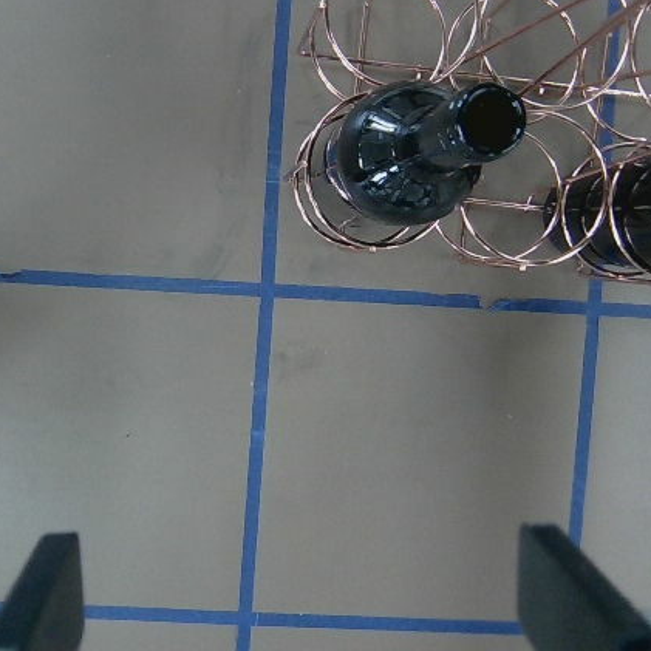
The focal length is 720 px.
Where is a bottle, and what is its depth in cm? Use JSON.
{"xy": [412, 147], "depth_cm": 31.4}
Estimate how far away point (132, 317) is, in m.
0.508
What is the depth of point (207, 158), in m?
0.504
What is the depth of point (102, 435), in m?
0.511
